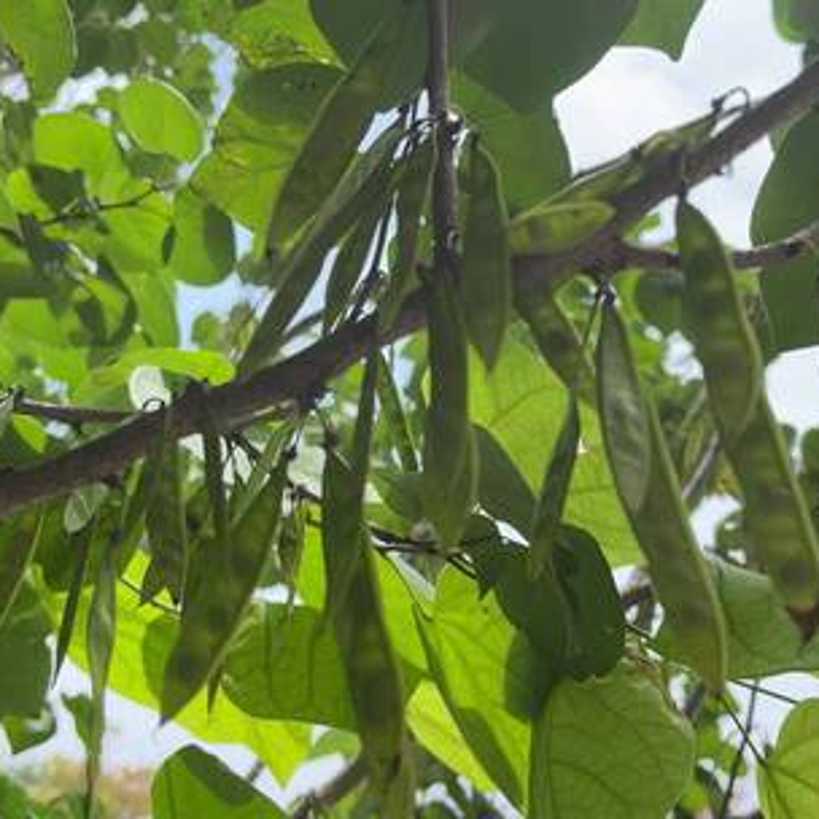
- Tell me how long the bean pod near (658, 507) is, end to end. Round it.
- 8 cm
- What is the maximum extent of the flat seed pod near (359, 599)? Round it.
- 9 cm
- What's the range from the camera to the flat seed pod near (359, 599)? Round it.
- 52 cm
